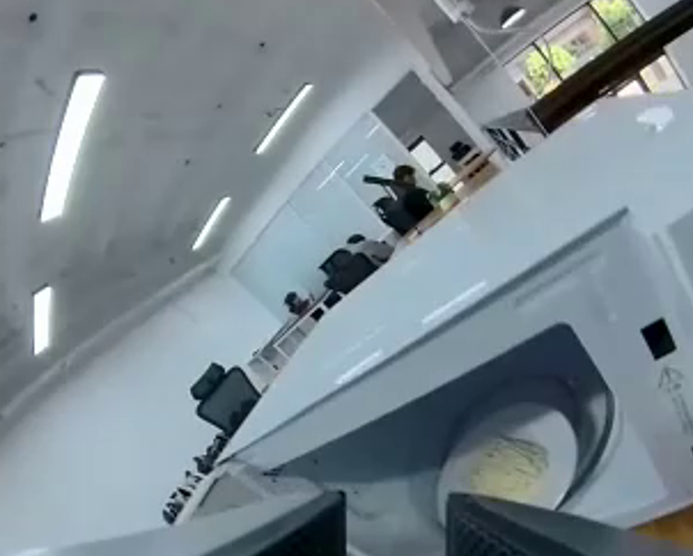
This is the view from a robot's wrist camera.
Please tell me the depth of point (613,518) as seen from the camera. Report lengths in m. 0.167 m or so.
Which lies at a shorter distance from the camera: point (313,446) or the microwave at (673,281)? The microwave at (673,281) is closest.
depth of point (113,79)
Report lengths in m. Close to 2.586 m.
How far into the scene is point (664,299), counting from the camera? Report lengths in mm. That's 100 mm.
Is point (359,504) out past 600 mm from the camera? No
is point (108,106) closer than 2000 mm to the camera No
